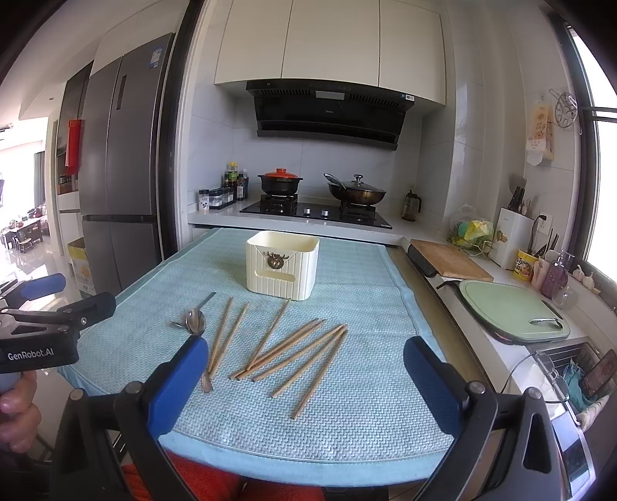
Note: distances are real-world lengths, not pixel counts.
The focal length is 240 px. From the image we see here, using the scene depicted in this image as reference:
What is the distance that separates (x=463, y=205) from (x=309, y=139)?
1020 mm

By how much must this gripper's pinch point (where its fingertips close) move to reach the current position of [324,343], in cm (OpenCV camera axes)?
(3.6, 11.0, 30.6)

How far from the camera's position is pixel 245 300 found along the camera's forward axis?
0.550 m

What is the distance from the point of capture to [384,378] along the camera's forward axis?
1.170 feet

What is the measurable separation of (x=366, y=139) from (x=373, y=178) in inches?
10.84

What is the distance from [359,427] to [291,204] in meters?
1.145

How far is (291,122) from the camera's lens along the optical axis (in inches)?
48.90

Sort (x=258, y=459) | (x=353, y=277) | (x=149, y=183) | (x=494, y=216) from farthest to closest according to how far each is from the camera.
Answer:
(x=149, y=183) → (x=494, y=216) → (x=353, y=277) → (x=258, y=459)

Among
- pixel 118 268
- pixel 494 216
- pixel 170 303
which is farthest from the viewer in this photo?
pixel 118 268

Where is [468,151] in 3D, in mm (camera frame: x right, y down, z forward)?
(812, -570, 862)

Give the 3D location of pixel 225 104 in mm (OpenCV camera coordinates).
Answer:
(-491, -1004, 1151)

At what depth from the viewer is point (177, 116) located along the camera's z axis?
800 mm

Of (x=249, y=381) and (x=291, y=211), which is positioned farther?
(x=291, y=211)

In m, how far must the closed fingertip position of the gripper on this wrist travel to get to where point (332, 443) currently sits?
0.227

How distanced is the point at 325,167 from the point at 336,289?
1.088m

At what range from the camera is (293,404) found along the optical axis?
0.301 meters

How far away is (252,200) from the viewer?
1.465 metres

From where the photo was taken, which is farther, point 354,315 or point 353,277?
point 353,277

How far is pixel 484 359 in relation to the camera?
1.124 ft

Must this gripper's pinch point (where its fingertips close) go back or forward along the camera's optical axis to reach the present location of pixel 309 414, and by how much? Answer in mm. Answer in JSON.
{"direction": "forward", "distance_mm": 158}

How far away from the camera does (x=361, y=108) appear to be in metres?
1.105

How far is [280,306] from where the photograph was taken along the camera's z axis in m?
0.529

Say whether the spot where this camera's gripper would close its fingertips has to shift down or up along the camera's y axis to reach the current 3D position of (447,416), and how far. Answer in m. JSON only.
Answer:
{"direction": "down", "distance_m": 0.018}

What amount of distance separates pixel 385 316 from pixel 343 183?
85.6 centimetres

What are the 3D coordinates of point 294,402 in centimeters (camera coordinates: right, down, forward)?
(-1.5, 19.8, 30.6)

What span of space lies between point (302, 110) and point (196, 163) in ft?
2.213
